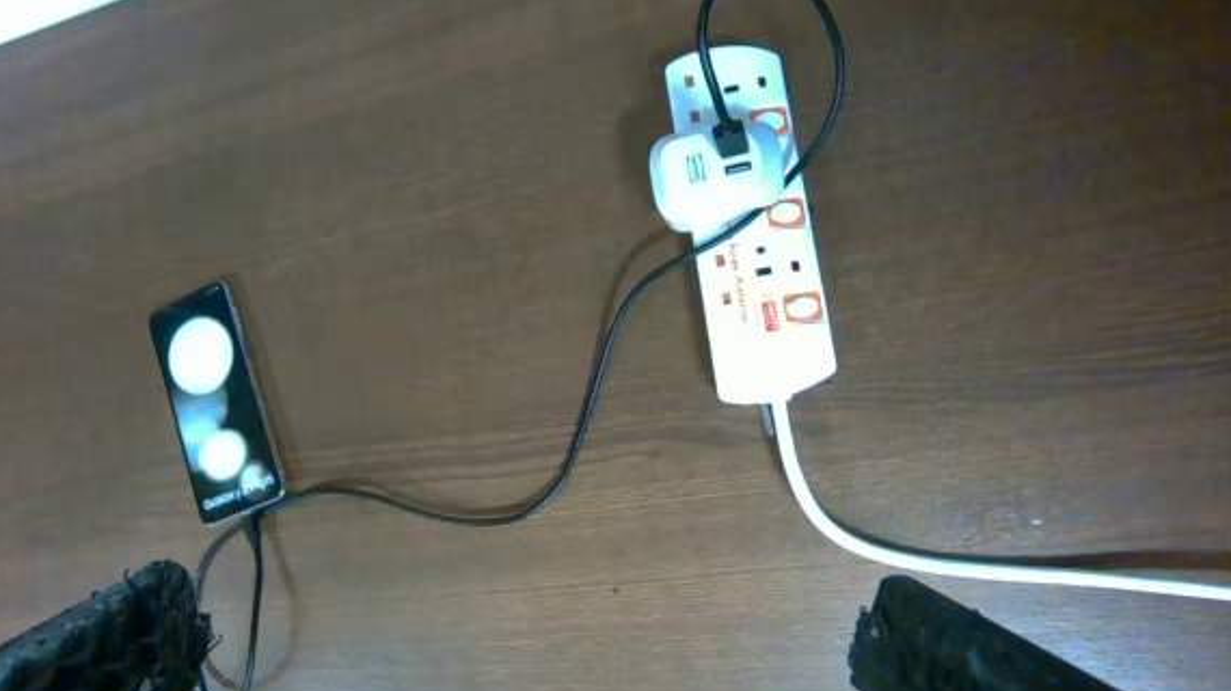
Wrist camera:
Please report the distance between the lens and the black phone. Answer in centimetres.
51

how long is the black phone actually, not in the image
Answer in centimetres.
16

